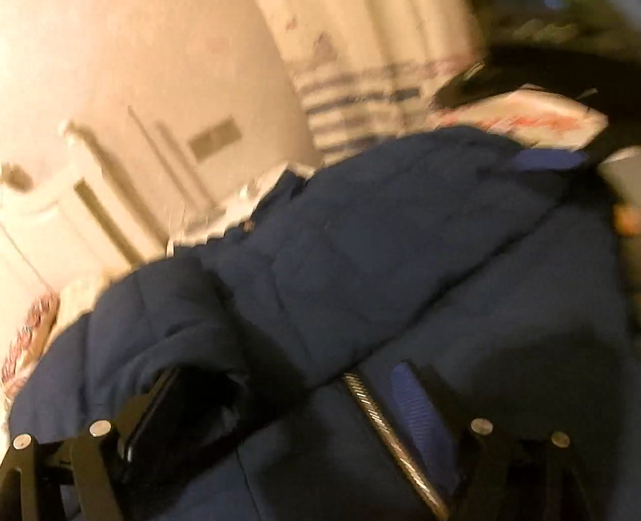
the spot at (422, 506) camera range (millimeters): 82
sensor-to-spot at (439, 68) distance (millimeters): 389
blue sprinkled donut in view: No
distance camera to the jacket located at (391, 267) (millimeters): 167
